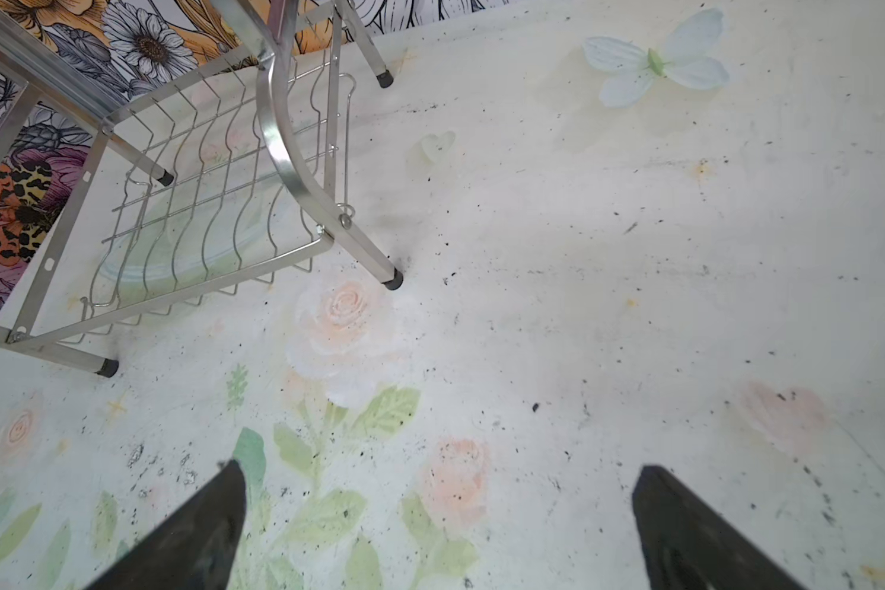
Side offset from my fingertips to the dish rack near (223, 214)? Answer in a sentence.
With respect to the gripper tips, the lateral displacement of the dish rack near (223, 214) is 23.2 cm to the left.
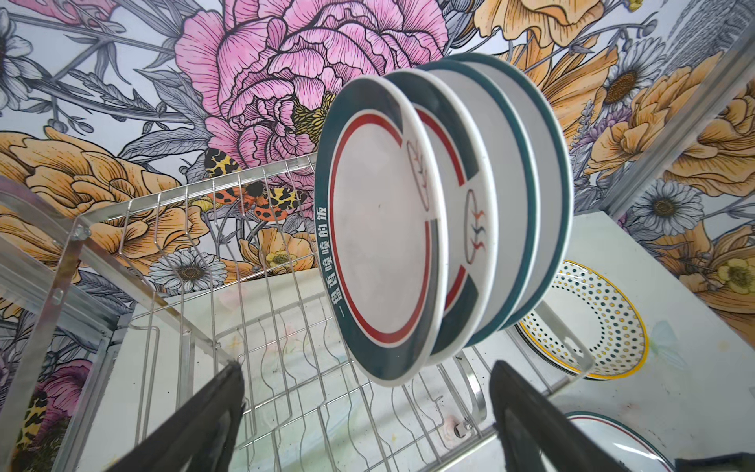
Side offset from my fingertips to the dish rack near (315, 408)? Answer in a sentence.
With respect to the gripper tips, the lateral displacement of the dish rack near (315, 408) is 7.7 cm to the left.
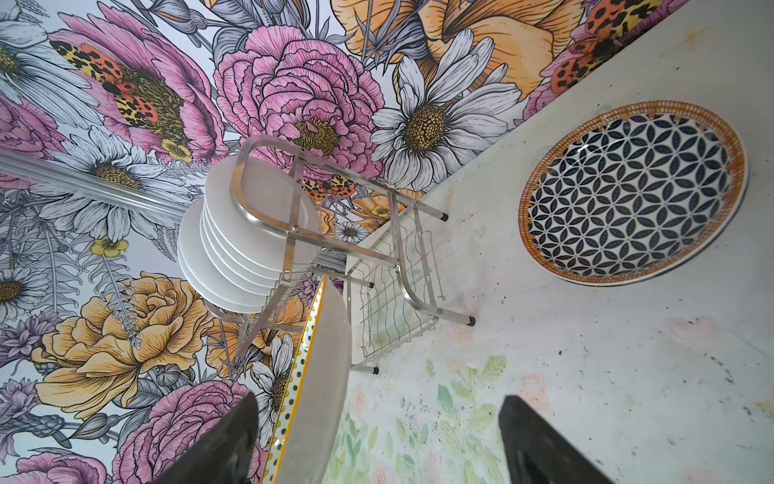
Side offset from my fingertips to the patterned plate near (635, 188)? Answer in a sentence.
With respect to the gripper tips, the lateral displacement of the patterned plate near (635, 188) is 30.1 cm to the right.
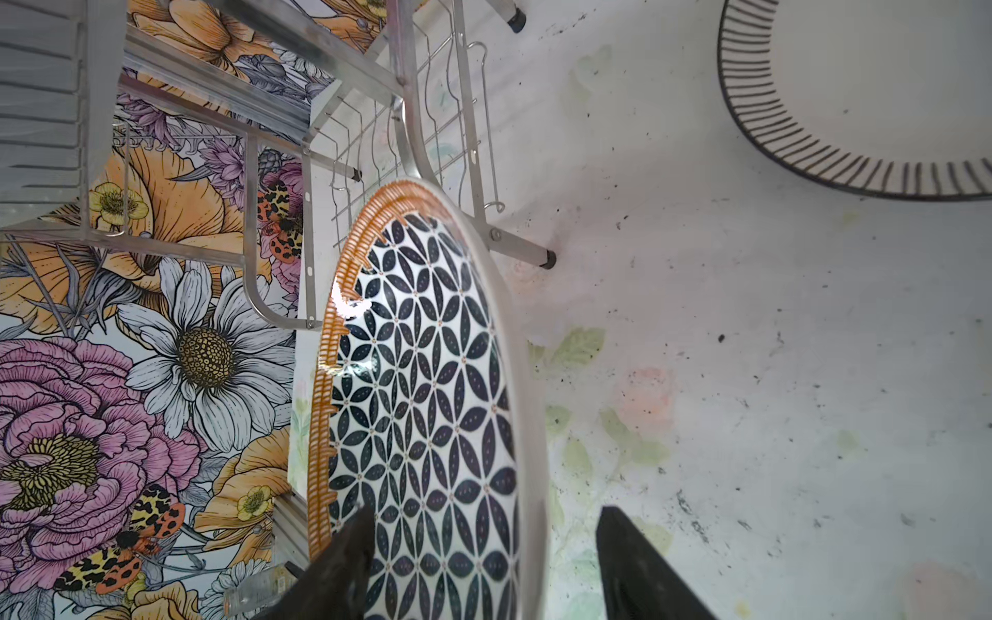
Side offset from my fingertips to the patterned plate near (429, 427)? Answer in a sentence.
With respect to the gripper tips, the lateral displacement of the patterned plate near (429, 427) is 2.6 cm to the left.
